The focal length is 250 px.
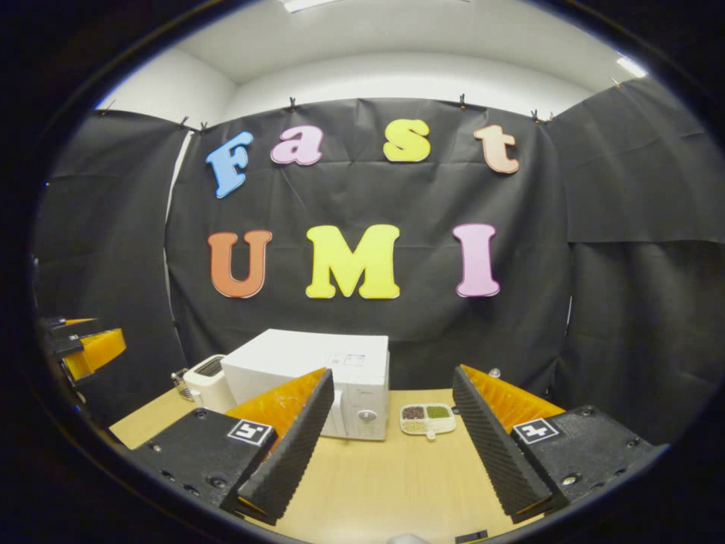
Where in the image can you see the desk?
(383, 483)

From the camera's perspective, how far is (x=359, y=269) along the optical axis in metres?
0.920

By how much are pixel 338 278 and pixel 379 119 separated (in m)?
0.841

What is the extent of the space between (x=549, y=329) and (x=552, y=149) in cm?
98.7

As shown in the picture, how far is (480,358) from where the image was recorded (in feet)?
2.747

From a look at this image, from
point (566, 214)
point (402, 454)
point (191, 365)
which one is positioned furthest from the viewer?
point (191, 365)

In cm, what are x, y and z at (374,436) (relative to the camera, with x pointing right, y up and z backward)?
(1.7, -47.1, -47.8)

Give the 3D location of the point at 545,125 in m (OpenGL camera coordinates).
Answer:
(0.929, 0.905, -0.749)

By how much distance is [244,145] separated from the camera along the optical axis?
0.907 meters

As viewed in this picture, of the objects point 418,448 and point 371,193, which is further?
point 371,193

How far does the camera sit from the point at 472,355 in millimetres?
844

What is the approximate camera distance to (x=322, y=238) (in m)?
0.923

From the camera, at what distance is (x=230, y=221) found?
93.3 centimetres

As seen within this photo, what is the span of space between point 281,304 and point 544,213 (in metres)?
1.193

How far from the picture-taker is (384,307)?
35.53 inches

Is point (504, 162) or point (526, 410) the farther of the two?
point (504, 162)

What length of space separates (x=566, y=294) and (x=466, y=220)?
1.911 feet

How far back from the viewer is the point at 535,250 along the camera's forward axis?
0.797m
